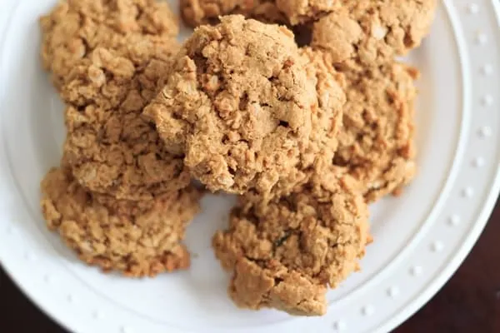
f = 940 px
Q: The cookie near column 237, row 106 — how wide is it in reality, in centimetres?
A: It's about 6.8 cm across.
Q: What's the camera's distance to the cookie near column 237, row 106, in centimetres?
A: The camera is 36.5 cm from the cookie near column 237, row 106.
